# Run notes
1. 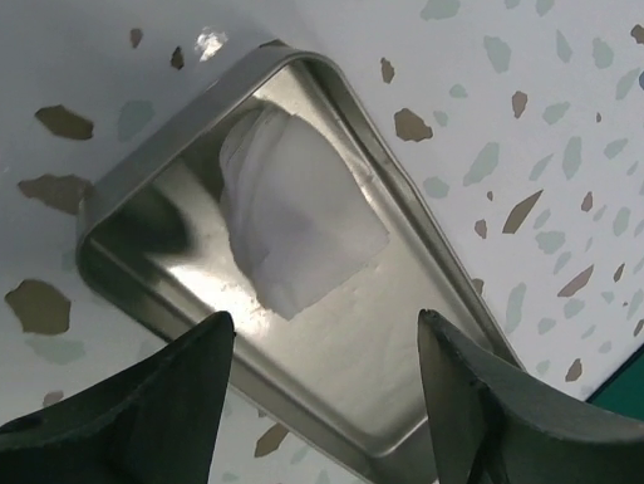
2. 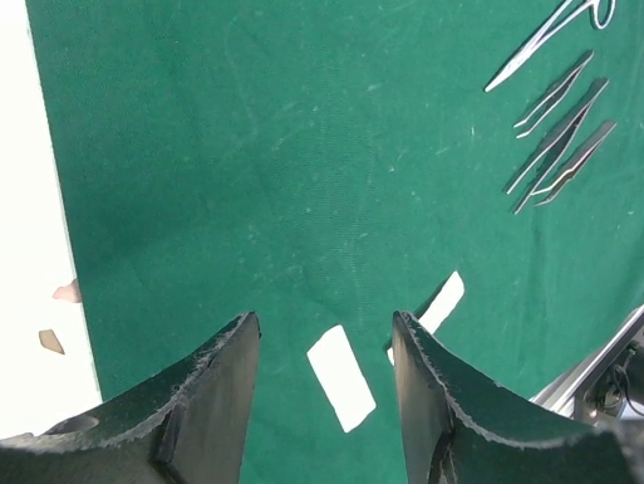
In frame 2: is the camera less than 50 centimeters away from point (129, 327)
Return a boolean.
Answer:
true
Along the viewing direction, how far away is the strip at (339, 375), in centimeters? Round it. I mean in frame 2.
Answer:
around 27 centimeters
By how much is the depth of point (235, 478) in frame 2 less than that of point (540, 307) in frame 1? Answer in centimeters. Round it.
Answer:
15 centimeters
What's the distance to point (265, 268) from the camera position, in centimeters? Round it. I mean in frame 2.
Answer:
around 22 centimeters
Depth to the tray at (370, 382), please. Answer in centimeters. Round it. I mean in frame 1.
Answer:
around 23 centimeters
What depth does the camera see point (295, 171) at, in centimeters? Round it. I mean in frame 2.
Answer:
around 22 centimeters
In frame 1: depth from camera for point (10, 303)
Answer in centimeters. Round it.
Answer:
around 15 centimeters
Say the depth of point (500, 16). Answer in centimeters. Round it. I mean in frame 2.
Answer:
around 27 centimeters
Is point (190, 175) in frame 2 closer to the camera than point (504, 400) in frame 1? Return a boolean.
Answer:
false
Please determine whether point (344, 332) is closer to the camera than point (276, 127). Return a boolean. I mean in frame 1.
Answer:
false
